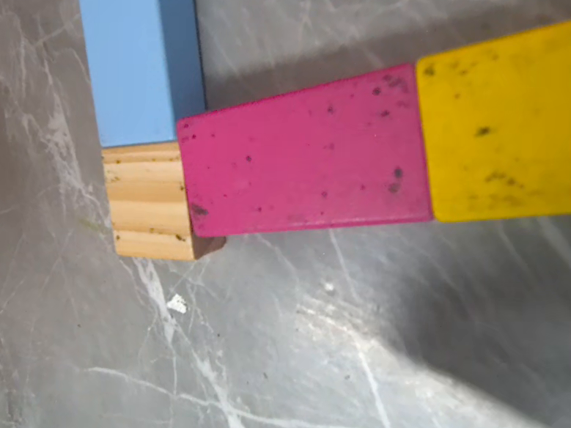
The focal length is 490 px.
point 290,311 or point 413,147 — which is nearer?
point 413,147

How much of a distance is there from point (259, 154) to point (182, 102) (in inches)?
1.13

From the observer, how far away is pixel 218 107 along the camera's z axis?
133 mm

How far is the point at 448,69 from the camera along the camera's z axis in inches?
3.51

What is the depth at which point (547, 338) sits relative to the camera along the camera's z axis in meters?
0.10

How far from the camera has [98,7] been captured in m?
0.13

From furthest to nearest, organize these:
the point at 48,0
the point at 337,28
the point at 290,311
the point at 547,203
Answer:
1. the point at 48,0
2. the point at 290,311
3. the point at 337,28
4. the point at 547,203

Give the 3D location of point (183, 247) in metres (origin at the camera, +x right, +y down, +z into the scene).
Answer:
(-0.027, 0.008, 0.129)

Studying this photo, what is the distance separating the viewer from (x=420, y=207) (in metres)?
0.10

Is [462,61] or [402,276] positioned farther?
[402,276]

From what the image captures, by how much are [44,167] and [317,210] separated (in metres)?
0.12

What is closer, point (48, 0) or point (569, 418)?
point (569, 418)

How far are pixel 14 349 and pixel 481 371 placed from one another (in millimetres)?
188

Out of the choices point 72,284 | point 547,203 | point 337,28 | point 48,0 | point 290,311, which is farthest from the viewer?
point 72,284

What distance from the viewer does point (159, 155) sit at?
5.01 inches

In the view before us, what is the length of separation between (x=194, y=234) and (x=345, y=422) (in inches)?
2.41

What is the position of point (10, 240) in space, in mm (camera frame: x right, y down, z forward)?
(-110, 9, 194)

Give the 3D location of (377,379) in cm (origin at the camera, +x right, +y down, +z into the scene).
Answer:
(2.3, 3.8, 12.4)

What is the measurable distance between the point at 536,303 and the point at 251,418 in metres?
0.09

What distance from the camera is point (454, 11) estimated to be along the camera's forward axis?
101 millimetres

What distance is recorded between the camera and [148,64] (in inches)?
4.84

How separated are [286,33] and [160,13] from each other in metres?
0.03

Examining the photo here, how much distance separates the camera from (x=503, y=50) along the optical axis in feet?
0.28
